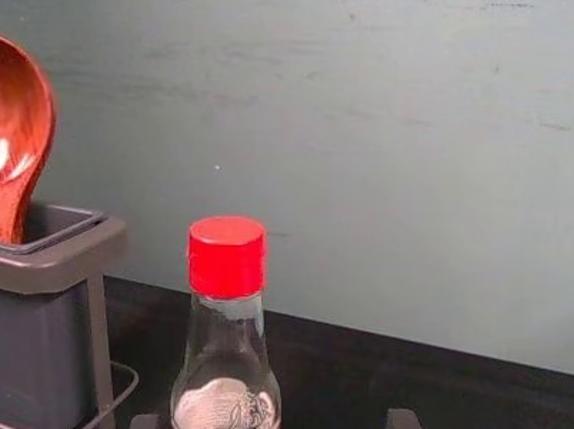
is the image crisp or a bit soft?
A bit soft and grainy.
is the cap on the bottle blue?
No, it's red.
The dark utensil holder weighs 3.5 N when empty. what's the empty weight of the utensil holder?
3.5 N
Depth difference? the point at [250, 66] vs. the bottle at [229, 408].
53.8 cm
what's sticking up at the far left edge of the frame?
It's a shiny reddish-brown spoon or ladle.
